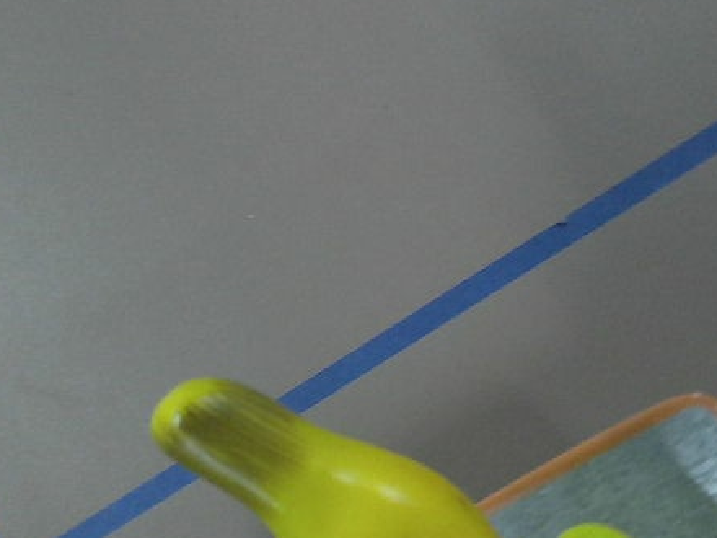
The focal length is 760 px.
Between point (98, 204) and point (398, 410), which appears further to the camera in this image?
point (98, 204)

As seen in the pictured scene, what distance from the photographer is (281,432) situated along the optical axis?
161mm

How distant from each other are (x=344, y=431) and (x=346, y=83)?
0.140 m

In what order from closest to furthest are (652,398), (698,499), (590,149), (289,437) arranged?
(289,437), (698,499), (652,398), (590,149)

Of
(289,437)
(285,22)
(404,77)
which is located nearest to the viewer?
(289,437)

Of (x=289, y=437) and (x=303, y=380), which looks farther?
(x=303, y=380)

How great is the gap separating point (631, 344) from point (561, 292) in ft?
0.102

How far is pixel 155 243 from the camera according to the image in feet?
1.067

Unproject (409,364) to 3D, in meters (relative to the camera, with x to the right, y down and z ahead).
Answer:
(0.019, 0.036, 0.285)

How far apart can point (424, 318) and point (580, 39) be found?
0.123 metres

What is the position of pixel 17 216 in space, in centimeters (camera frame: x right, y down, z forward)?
(-15.2, -2.3, 34.7)

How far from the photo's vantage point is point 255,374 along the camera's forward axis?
0.301 metres

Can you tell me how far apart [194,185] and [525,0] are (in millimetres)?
154

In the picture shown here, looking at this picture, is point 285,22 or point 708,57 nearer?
point 708,57

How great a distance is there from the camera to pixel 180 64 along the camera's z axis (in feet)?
1.110

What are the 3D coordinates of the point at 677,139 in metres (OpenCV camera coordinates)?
(0.117, -0.047, 0.274)

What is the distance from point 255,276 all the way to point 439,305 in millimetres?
77

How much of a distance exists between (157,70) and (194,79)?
0.019 metres

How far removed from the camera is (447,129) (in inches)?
11.76

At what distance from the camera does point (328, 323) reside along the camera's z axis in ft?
0.974

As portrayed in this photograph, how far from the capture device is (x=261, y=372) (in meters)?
0.301

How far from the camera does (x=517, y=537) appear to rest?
208 mm

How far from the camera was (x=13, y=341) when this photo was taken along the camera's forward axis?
1.100 feet
